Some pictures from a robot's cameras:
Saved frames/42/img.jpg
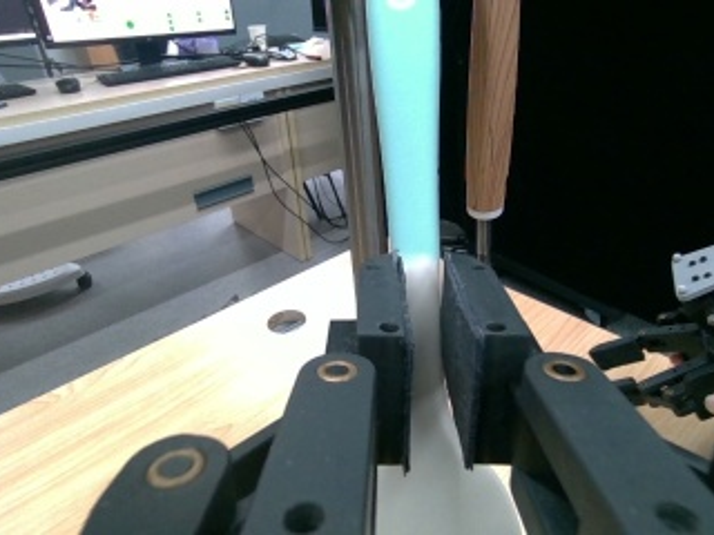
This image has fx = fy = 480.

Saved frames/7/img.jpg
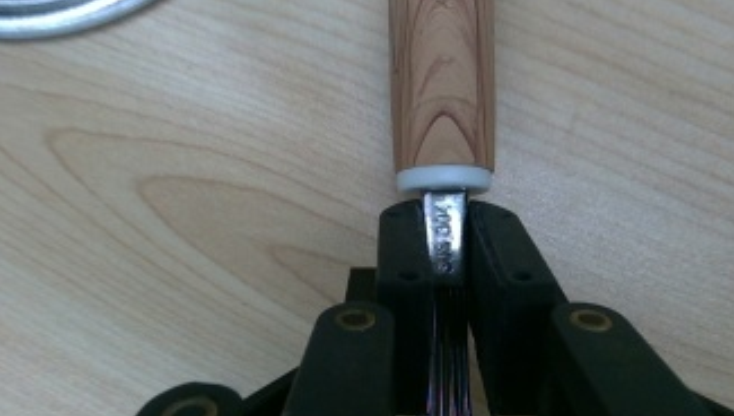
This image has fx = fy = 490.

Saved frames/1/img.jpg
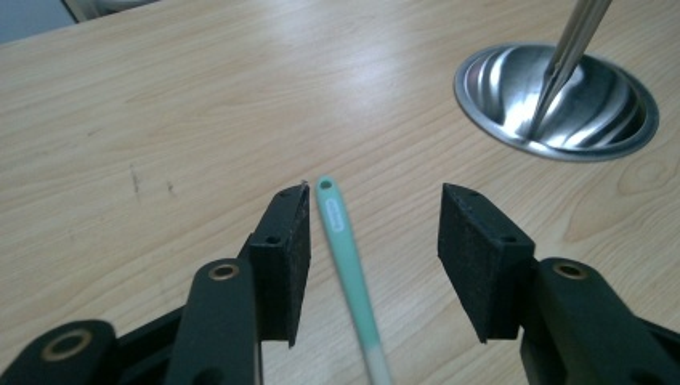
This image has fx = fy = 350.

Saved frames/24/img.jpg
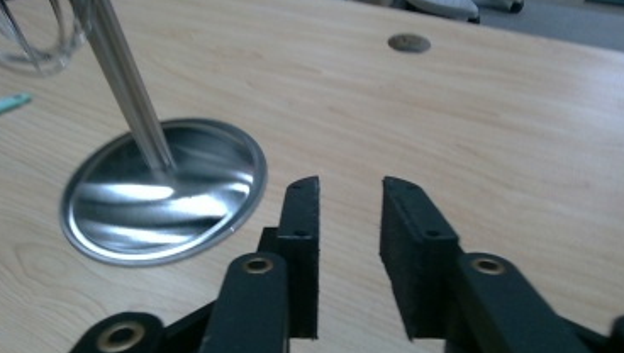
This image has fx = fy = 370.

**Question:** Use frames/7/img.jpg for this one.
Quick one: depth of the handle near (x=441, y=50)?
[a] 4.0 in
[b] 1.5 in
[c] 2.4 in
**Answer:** [a]

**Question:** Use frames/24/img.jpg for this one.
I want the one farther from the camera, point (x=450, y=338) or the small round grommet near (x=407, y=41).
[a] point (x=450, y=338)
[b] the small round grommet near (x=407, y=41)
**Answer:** [b]

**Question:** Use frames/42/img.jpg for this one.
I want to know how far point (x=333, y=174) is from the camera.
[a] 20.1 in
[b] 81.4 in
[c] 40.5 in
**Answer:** [b]

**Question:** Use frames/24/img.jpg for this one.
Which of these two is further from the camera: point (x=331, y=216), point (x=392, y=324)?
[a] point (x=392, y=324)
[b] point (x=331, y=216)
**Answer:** [b]

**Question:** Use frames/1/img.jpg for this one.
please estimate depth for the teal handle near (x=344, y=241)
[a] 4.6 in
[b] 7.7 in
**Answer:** [b]

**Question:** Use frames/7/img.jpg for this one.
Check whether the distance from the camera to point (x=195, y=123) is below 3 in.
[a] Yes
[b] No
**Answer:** [b]

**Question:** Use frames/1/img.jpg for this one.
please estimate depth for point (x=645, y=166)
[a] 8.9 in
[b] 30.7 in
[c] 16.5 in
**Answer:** [a]

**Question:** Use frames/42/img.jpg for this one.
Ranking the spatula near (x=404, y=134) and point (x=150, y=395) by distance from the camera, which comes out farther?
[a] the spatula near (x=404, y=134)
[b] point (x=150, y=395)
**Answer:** [b]

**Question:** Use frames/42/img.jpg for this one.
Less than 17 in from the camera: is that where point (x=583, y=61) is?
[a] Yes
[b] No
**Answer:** [b]

